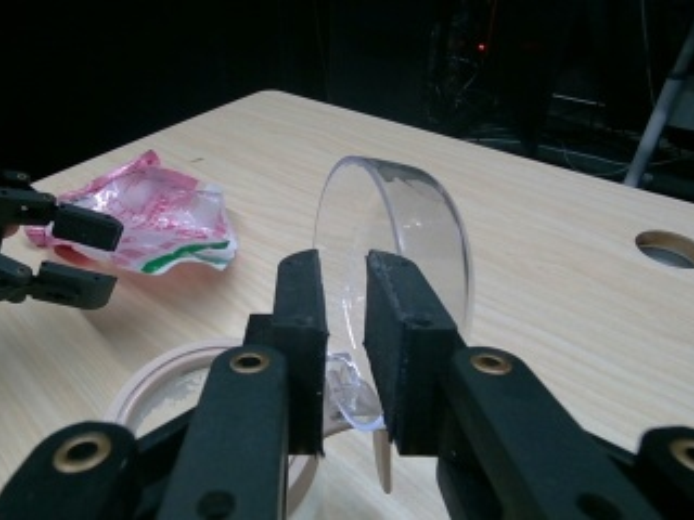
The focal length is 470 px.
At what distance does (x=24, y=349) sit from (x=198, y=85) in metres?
1.349

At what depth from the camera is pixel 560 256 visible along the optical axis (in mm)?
388

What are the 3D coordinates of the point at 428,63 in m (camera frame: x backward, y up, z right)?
(-1.569, 0.643, 0.262)

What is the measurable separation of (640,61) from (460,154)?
4.907 feet

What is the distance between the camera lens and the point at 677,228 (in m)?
0.418

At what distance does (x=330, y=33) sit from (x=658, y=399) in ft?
4.876

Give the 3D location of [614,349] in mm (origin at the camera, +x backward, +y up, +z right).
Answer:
(-314, -57, 168)

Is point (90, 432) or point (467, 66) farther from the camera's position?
point (467, 66)

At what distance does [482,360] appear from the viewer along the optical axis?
74mm

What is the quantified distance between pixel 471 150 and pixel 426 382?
49.5 centimetres

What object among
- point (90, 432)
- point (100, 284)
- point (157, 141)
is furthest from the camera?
point (157, 141)

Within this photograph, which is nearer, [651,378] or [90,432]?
[90,432]

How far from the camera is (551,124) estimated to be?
2.024 meters

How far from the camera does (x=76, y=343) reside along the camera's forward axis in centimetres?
31.1

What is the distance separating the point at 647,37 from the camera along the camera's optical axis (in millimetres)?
1551

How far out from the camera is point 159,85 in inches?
52.69

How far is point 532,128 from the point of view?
1.637 m
